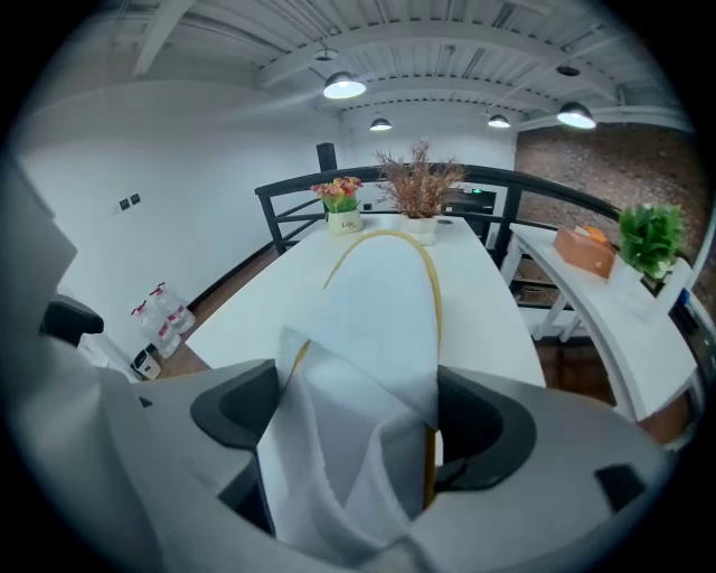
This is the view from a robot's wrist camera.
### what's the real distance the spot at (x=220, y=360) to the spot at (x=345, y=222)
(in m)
Roughly 0.524 m.

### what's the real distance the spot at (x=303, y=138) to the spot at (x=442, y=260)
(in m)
Roughly 4.041 m.

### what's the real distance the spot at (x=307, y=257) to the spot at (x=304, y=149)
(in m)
Roughly 3.782 m.

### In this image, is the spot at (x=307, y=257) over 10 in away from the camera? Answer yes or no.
Yes.

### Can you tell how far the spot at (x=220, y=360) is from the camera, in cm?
Roughly 21.9 cm.

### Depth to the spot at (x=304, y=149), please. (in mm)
Roughly 2942 mm.

